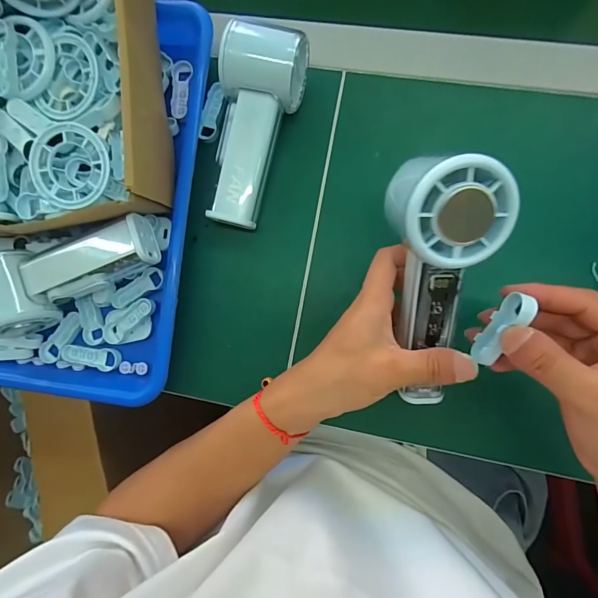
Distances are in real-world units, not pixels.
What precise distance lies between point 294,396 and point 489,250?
14.0 centimetres

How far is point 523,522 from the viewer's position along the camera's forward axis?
0.39m

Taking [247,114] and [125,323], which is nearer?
[247,114]

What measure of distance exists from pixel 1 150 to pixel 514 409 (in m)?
0.43

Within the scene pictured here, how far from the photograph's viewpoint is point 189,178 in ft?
1.00

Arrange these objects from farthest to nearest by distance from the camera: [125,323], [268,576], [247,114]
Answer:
[125,323], [247,114], [268,576]

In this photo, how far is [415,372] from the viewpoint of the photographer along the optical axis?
0.23m

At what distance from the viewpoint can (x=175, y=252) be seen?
0.999 ft

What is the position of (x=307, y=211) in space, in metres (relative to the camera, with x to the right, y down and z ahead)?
(0.007, -0.074, 0.321)

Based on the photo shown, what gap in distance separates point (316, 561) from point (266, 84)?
1.045ft

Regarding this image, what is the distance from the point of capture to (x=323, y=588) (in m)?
0.20

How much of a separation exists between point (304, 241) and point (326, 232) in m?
0.02

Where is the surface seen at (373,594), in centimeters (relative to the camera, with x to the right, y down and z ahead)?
(4.1, 16.2, 20.9)

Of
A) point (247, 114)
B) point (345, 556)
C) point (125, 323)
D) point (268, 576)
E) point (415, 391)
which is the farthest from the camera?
point (125, 323)

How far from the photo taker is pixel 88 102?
0.872ft

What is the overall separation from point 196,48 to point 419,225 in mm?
253

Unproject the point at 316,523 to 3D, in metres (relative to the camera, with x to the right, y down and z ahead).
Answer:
(0.011, 0.137, 0.232)

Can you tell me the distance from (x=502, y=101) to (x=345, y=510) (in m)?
0.34

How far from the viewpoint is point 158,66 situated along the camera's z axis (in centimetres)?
30.8

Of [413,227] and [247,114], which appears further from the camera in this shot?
[247,114]

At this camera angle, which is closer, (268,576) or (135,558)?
(268,576)

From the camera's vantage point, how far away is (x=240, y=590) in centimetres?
18.2

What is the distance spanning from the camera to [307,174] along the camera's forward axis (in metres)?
0.32
